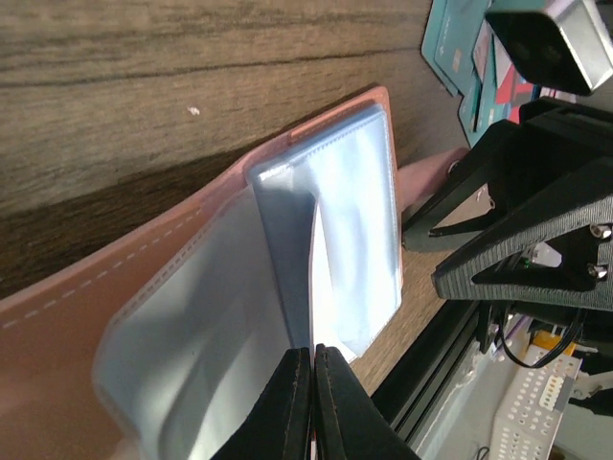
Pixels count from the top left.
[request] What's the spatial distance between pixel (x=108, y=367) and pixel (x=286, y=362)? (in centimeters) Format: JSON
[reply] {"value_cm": 3.6}
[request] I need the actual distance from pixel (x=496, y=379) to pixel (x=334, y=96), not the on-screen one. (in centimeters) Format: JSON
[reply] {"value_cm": 55.6}
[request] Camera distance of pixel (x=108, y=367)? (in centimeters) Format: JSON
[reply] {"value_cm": 7.4}
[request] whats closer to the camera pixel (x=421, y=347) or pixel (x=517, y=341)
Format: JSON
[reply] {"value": "pixel (x=421, y=347)"}
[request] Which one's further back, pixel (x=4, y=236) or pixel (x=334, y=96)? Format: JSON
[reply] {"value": "pixel (x=334, y=96)"}
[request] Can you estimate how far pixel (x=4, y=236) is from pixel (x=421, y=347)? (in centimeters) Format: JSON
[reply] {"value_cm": 27.5}
